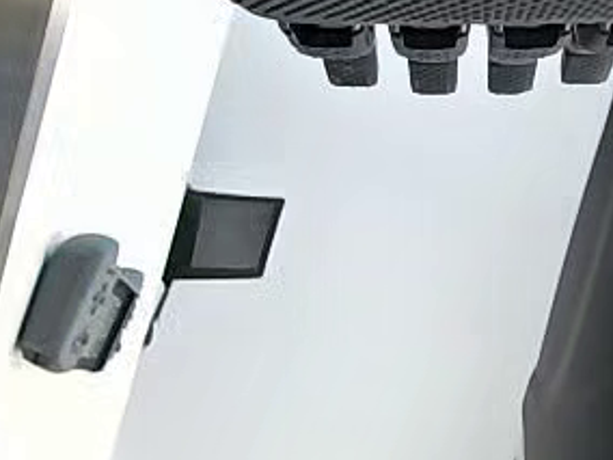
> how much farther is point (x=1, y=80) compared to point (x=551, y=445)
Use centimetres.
29.8 cm.
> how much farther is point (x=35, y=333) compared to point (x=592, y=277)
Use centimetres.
41.5 cm.
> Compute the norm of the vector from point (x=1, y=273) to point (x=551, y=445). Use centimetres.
37.1 cm.
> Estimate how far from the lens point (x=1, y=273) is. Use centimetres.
38.6 cm.
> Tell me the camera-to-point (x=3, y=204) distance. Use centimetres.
37.6 cm.
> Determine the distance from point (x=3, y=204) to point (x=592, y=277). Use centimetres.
36.7 cm.
